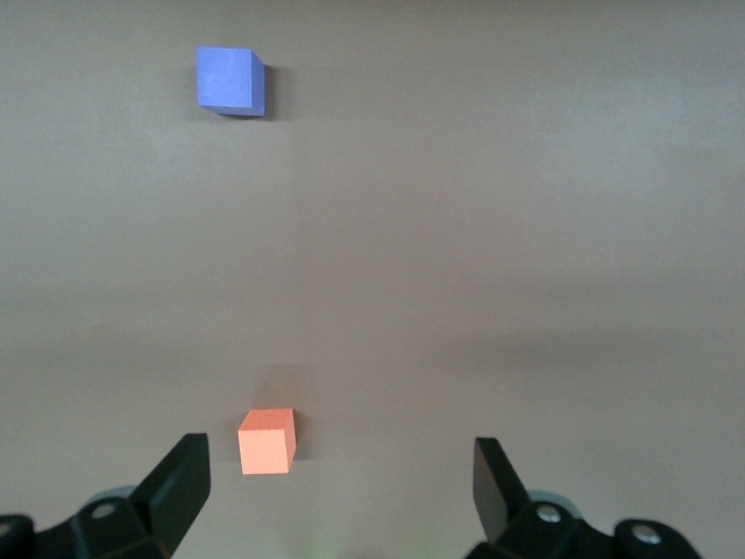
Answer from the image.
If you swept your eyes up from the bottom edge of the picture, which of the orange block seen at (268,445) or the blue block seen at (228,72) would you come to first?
the orange block

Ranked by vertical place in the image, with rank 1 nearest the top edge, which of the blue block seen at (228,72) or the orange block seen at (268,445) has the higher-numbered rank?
the orange block

